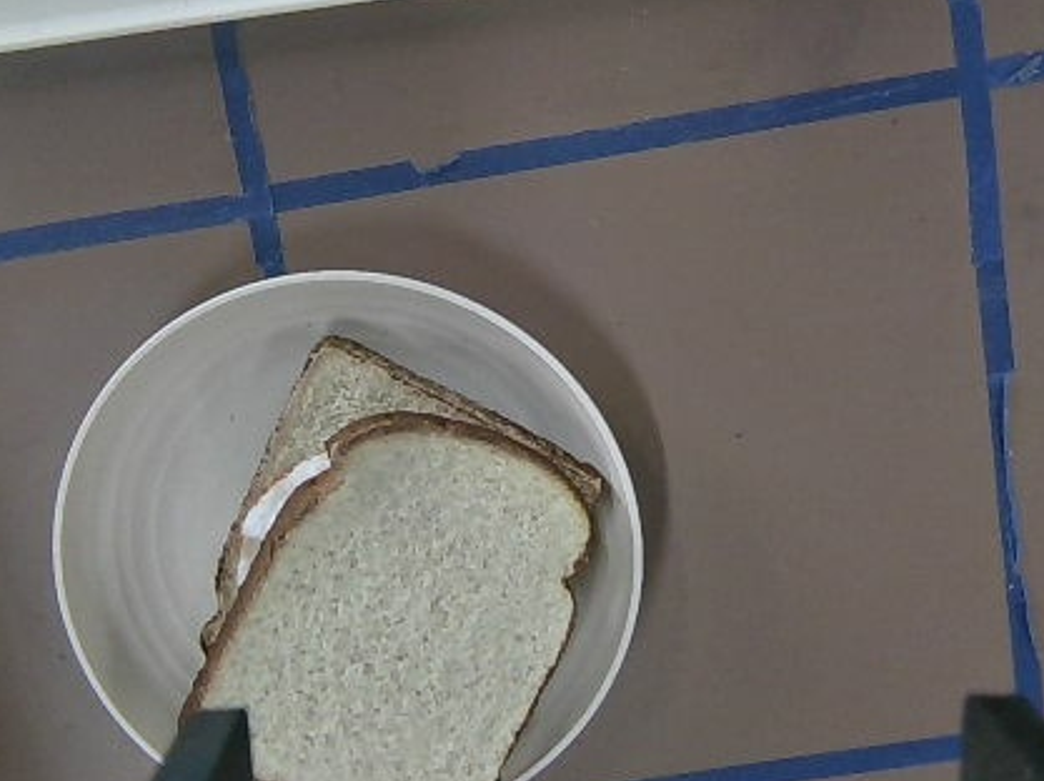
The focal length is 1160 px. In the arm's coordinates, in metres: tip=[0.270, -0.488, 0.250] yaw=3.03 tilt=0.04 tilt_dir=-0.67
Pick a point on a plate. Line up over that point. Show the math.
Plate: pixel (166, 451)
Going straight down, the gripper lands at: (573, 415)
Gap right in the image ≈ -0.142 m
Gap up in the image ≈ -0.013 m
Image right, in the arm's axes = (cos(yaw), sin(yaw)) = (cos(3.03), sin(3.03)) = (-0.994, 0.111)
Image up, in the arm's axes = (-sin(yaw), cos(yaw)) = (-0.111, -0.994)
Move = gap right × image right + gap up × image up = -0.142 × (-0.994, 0.111) + (-0.013) × (-0.111, -0.994) = (0.143, -0.003) m
Goal = tip + move = (0.270, -0.488) + (0.143, -0.003) = (0.413, -0.491) m
Distance to move = √(0.143² + (-0.003)²) = 0.143 m
Lined up before the move (within 0.02 m)? 0.143 ≥ 0.02, so no
